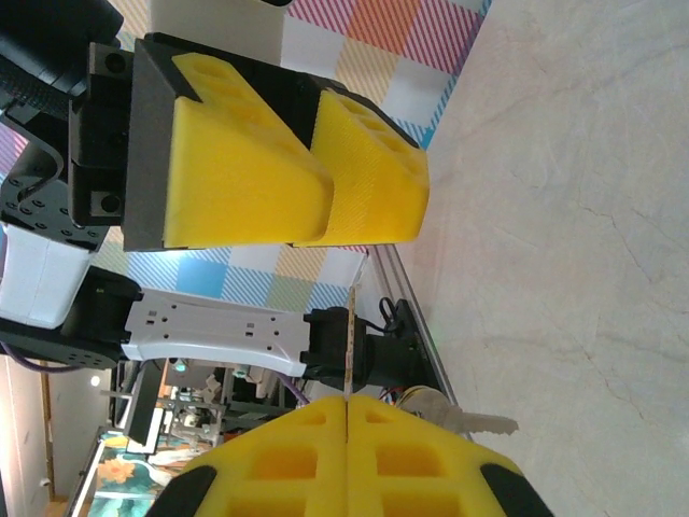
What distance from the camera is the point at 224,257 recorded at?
797 mm

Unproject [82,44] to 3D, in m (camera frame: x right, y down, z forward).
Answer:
(-0.107, -0.090, 0.175)

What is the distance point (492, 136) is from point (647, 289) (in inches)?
10.42

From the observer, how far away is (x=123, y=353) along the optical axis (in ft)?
1.448

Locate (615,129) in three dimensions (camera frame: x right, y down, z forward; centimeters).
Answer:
(20.9, -9.9, 31.7)

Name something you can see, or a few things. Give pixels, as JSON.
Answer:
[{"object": "key", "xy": [352, 336]}]

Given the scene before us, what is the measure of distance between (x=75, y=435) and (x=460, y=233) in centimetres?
504.6

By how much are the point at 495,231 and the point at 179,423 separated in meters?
3.532

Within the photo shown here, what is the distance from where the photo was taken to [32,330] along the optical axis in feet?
1.295

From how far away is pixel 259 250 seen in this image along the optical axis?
796 millimetres

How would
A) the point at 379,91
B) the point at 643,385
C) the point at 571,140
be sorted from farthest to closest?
the point at 379,91, the point at 571,140, the point at 643,385

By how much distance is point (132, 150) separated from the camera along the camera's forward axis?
117mm

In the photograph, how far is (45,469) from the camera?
4128mm

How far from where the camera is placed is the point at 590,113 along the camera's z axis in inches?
13.56

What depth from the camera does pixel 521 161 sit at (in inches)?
16.50

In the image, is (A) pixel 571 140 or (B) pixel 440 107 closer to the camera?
(A) pixel 571 140

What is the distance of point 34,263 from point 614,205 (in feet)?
1.384

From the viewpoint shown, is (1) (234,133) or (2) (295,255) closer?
(1) (234,133)
